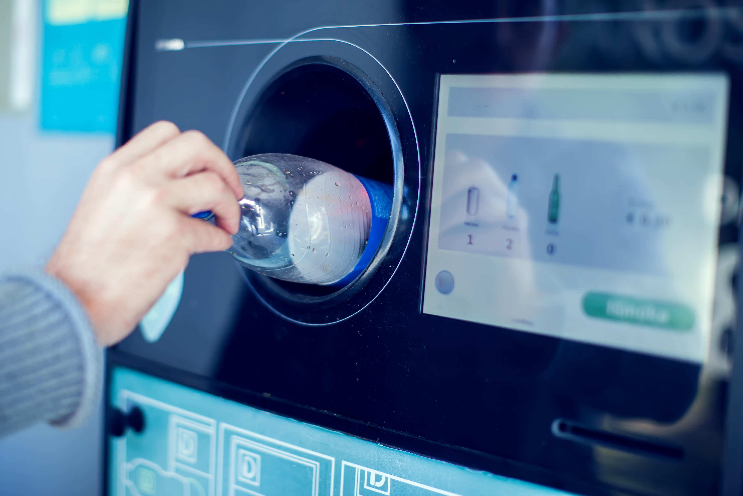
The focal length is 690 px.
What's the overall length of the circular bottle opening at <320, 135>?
Looks like 15.2 centimetres.
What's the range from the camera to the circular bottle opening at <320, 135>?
It's 45.0 centimetres away.
